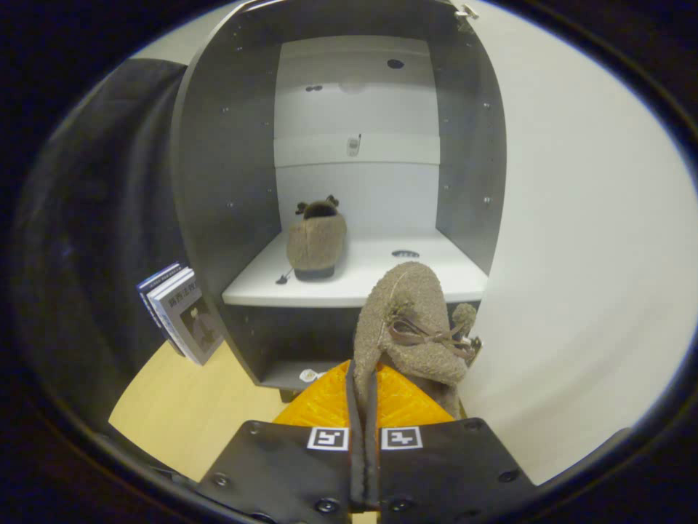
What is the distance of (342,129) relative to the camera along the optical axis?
40.5 cm

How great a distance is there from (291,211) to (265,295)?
28.5 cm

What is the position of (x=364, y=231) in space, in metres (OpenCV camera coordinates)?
(0.031, -0.071, 0.474)

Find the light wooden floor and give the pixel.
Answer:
(192, 415)

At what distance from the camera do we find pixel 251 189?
348mm

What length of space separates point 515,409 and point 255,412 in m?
0.47

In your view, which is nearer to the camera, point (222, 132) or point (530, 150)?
point (530, 150)

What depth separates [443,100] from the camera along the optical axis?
0.34 m

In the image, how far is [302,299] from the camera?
0.25 meters

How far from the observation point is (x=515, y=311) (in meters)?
0.19

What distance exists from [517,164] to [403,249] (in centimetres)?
22.6

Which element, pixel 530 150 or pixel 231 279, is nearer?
pixel 530 150

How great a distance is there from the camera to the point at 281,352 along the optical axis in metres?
0.40

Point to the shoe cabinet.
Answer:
(224, 182)

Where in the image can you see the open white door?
[584, 255]

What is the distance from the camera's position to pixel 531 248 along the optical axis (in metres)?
0.17

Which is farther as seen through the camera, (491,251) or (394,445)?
(491,251)

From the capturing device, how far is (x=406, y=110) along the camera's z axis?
379 mm

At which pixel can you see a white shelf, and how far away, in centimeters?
(359, 280), 27.2 centimeters

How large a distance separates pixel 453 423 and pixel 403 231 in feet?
1.40

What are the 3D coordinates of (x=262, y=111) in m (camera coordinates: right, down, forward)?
(-0.165, -0.317, 0.332)
